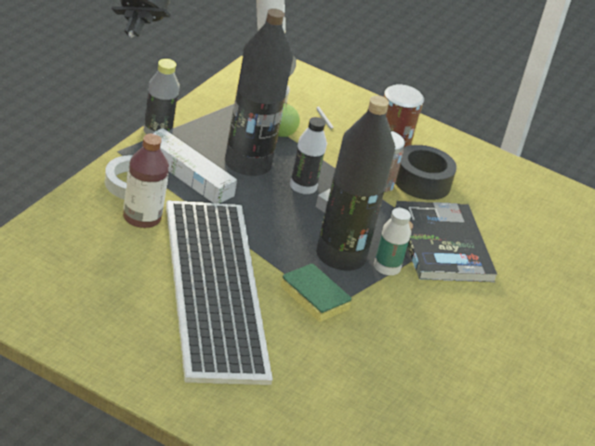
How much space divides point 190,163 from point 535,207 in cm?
65.4

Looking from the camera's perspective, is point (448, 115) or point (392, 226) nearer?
point (392, 226)

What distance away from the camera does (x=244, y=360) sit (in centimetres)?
208.2

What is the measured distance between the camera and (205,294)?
2.19m

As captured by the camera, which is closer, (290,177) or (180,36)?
(290,177)

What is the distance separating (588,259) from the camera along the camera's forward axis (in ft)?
8.14

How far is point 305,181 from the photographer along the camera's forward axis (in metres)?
2.47

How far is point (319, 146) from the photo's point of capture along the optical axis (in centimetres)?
243.2

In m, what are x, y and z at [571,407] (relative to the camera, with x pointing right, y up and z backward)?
(0.426, -0.287, -2.153)

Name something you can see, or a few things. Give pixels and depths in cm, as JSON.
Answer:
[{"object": "bottle", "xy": [357, 190], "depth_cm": 222.9}, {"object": "book", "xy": [447, 242], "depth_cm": 241.3}]

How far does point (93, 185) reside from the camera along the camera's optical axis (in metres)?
2.40

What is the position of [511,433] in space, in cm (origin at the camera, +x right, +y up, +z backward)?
(32.2, -31.7, -208.3)

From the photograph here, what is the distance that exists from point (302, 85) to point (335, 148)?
0.22m

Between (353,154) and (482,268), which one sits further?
(482,268)

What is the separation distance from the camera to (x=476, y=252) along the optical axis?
2406 millimetres

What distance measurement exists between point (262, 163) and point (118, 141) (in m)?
1.48

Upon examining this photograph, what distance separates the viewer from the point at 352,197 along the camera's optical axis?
2.24 meters

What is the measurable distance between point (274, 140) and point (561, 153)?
1.99 metres
